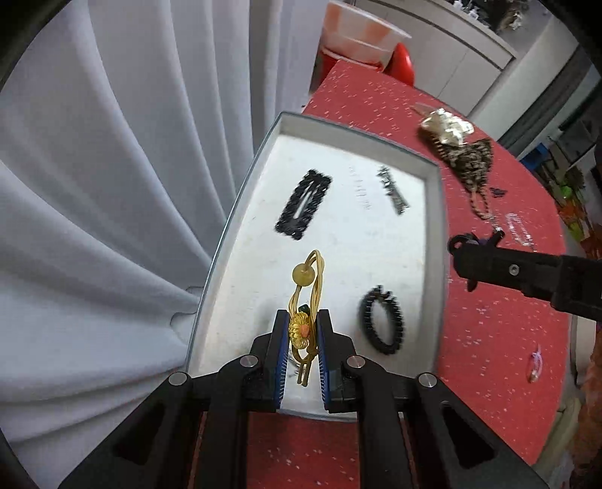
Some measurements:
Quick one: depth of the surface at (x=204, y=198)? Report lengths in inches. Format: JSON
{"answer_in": 16.7}
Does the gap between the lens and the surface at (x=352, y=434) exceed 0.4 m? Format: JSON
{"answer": false}
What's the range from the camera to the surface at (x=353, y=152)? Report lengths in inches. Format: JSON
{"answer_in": 10.6}
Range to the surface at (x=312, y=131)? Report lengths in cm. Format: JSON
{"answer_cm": 25.6}
